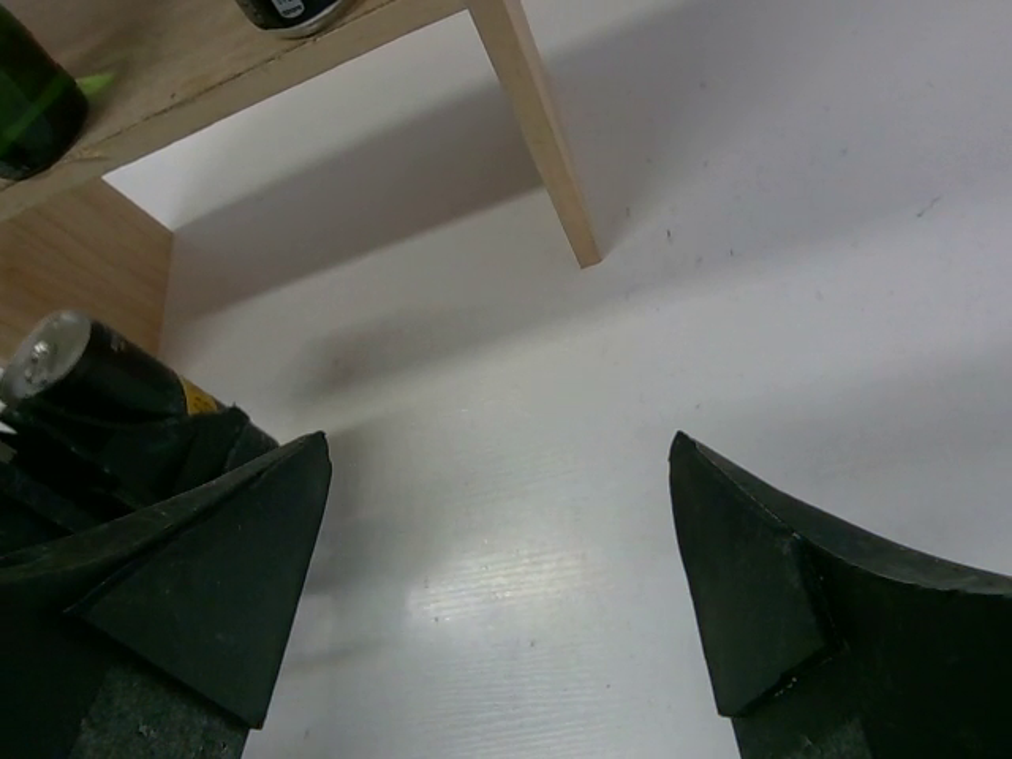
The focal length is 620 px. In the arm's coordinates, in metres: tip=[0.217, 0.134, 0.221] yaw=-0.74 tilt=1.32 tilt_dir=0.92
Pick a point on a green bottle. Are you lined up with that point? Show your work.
Green bottle: at (43, 106)
Going straight down, the gripper lands at: (652, 569)
Error right in the picture ≈ -0.215 m
Error up in the picture ≈ 0.179 m
Picture right, in the arm's axes = (cos(yaw), sin(yaw)) = (cos(-0.74), sin(-0.74)) = (0.738, -0.674)
Picture up, in the arm's axes = (-sin(yaw), cos(yaw)) = (0.674, 0.738)
Move = error right × picture right + error up × picture up = -0.215 × (0.738, -0.674) + 0.179 × (0.674, 0.738) = (-0.038, 0.277) m
Goal = tip + move = (0.217, 0.134) + (-0.038, 0.277) = (0.179, 0.411) m
Length of the move = √((-0.038)² + 0.277²) = 0.280 m
Lined up (within 0.02 m)? 0.280 ≥ 0.02, so no
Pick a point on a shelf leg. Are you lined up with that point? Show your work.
Shelf leg: at (517, 56)
Going straight down, the gripper lands at: (652, 569)
Error right in the picture ≈ -0.013 m
Error up in the picture ≈ 0.201 m
Picture right, in the arm's axes = (cos(yaw), sin(yaw)) = (cos(-0.74), sin(-0.74)) = (0.738, -0.674)
Picture up, in the arm's axes = (-sin(yaw), cos(yaw)) = (0.674, 0.738)
Move = error right × picture right + error up × picture up = -0.013 × (0.738, -0.674) + 0.201 × (0.674, 0.738) = (0.126, 0.157) m
Goal = tip + move = (0.217, 0.134) + (0.126, 0.157) = (0.343, 0.291) m
Length of the move = √(0.126² + 0.157²) = 0.201 m
Lined up (within 0.02 m)? 0.201 ≥ 0.02, so no
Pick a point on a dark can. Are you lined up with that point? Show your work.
Dark can: at (75, 364)
Going straight down, the gripper lands at: (652, 569)
Error right in the picture ≈ -0.231 m
Error up in the picture ≈ 0.079 m
Picture right, in the arm's axes = (cos(yaw), sin(yaw)) = (cos(-0.74), sin(-0.74)) = (0.738, -0.674)
Picture up, in the arm's axes = (-sin(yaw), cos(yaw)) = (0.674, 0.738)
Move = error right × picture right + error up × picture up = -0.231 × (0.738, -0.674) + 0.079 × (0.674, 0.738) = (-0.117, 0.214) m
Goal = tip + move = (0.217, 0.134) + (-0.117, 0.214) = (0.100, 0.348) m
Length of the move = √((-0.117)² + 0.214²) = 0.244 m
Lined up (within 0.02 m)? 0.244 ≥ 0.02, so no
